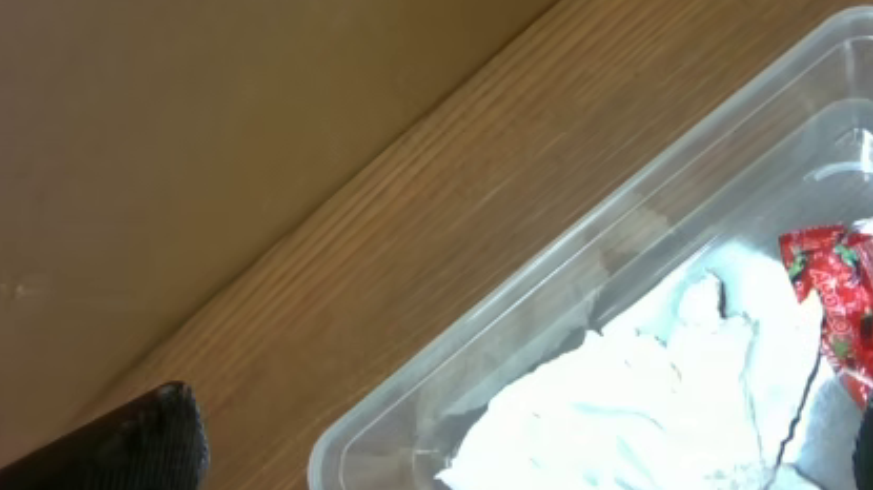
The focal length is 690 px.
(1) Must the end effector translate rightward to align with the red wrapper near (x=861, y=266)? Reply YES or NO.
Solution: YES
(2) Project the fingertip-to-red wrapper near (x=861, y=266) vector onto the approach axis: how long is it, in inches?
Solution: 7.6 in more.
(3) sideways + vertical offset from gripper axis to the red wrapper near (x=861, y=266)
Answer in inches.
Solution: Move the gripper 5.9 in right and 3.8 in down.
